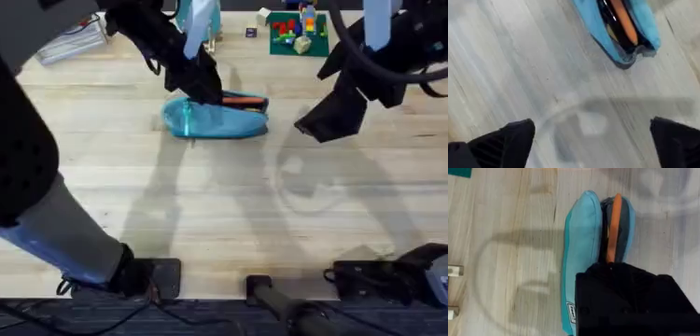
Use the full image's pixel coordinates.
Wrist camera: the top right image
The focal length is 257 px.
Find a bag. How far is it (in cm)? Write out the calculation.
Position in the image: (640, 16)
Opposite edges: (588, 30), (647, 2)
Apparent span = √((647 - 588)² + (30 - 2)²) = 65 px
Actual span ≈ 7.9 cm
Distance = focal length · actual span / apparent span = 257 · 7.9 / 65 = 31.2 cm
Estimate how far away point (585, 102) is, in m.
0.410
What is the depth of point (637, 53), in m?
0.372
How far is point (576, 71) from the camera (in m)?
0.406
